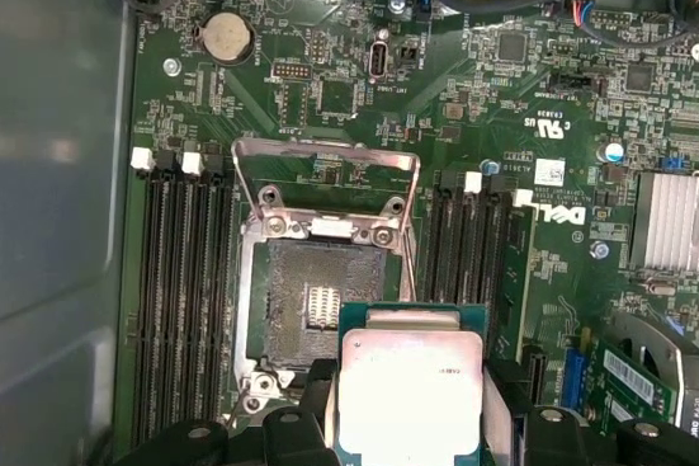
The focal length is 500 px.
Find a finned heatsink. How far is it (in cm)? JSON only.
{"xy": [692, 217], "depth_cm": 21.7}
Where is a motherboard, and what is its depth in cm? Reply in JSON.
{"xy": [643, 159], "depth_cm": 22.6}
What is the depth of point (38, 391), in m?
0.177
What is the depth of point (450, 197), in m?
0.212
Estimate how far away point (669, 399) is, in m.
0.159
